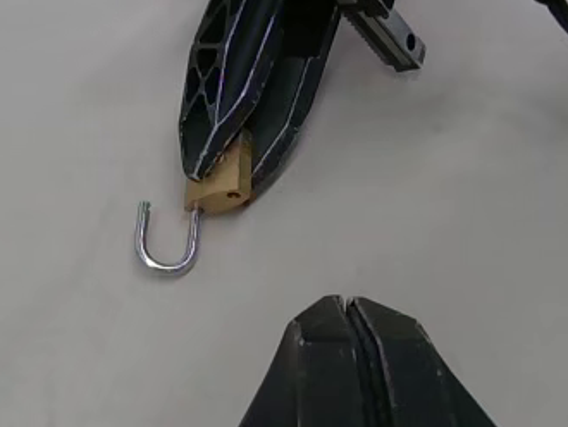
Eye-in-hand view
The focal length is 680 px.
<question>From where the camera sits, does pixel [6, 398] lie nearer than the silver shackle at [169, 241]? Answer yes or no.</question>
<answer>yes</answer>
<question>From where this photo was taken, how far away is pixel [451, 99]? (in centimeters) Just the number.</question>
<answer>22.4</answer>
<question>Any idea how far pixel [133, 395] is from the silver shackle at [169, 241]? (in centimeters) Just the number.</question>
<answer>4.5</answer>
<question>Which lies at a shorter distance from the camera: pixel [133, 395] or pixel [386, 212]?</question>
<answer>pixel [133, 395]</answer>
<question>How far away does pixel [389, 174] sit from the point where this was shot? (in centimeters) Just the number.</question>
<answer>20.6</answer>
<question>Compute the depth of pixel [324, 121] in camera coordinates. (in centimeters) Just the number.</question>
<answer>21.7</answer>
